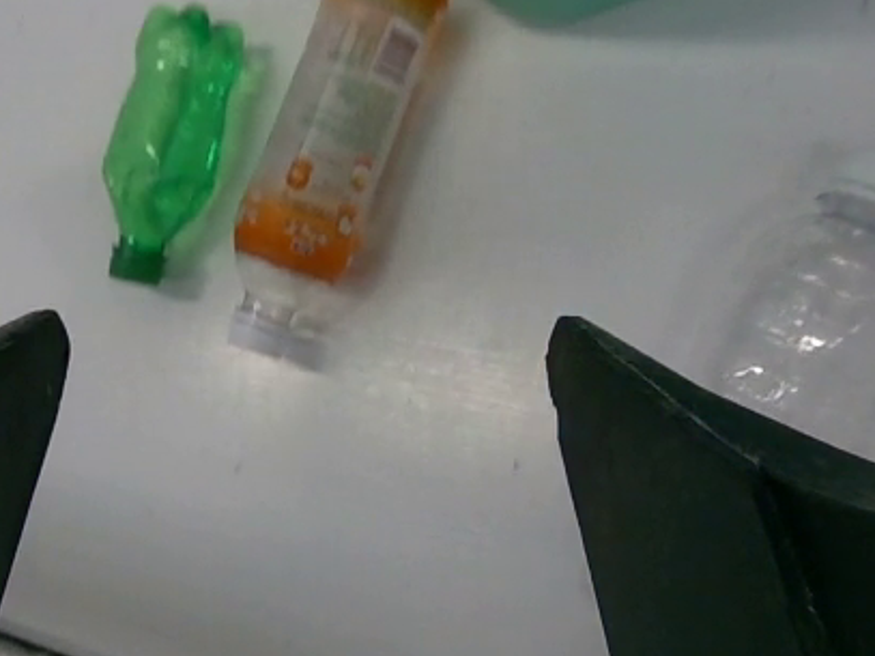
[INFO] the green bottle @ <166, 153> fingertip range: 0.34m.
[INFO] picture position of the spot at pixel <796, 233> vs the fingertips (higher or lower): Higher.
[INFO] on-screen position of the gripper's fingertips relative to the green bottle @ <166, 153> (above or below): Below.
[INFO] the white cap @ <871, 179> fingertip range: 0.28m.
